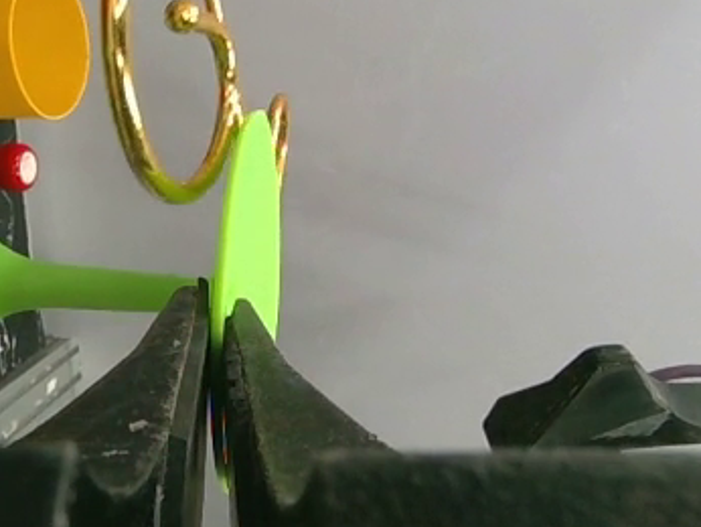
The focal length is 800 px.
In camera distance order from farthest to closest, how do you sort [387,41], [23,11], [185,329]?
[387,41], [23,11], [185,329]

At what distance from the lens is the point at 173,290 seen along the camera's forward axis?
15.3 centimetres

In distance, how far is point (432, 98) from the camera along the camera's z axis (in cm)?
63.7

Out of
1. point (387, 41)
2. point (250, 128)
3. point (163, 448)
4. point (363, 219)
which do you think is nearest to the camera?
point (163, 448)

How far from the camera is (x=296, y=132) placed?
0.663 m

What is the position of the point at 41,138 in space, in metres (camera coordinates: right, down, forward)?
(-0.287, -0.116, 0.703)

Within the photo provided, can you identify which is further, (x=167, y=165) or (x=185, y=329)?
(x=167, y=165)

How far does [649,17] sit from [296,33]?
260mm

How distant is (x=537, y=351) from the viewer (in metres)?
0.682

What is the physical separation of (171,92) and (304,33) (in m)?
0.129

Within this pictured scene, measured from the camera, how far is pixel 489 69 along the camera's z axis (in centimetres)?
62.4

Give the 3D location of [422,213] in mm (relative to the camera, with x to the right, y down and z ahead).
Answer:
(57, -41, 665)

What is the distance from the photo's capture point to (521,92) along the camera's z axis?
624 mm

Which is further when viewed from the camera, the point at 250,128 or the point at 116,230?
the point at 116,230

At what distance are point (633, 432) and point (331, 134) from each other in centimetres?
40.9

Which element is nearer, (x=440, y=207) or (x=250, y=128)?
(x=250, y=128)

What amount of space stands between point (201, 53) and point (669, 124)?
367mm

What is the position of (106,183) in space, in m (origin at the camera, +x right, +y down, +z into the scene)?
(-0.223, -0.073, 0.705)

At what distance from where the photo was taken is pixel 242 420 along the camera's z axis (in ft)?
0.296

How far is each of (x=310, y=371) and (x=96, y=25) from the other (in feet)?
1.191

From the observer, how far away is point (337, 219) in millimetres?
680

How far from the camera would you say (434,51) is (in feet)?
2.056

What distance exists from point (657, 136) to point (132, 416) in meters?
0.596
